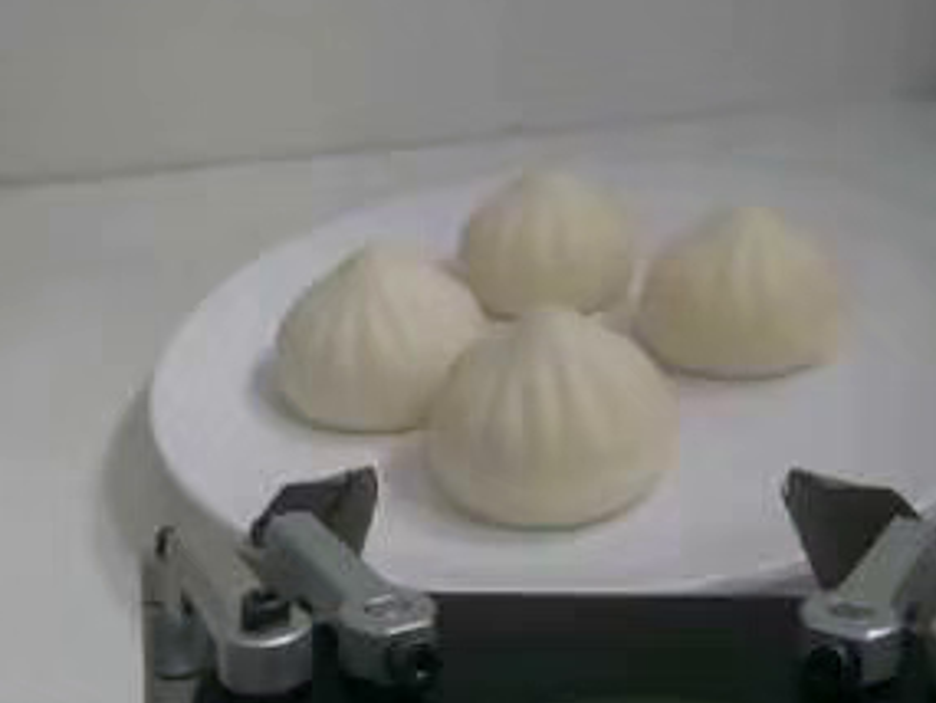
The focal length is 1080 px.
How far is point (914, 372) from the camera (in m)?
0.387
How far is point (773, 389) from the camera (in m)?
0.392
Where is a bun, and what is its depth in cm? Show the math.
Pixel: (553, 412)
Edges: (467, 511), (634, 343)
Span in pixels = √((634 − 467)² + (511 − 343)²) = 237 px
Actual span ≈ 7.2 cm
Distance = focal length × actual span / span in pixels = 1080 × 7.2 / 237 = 32.8 cm
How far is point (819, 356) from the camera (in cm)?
39.6
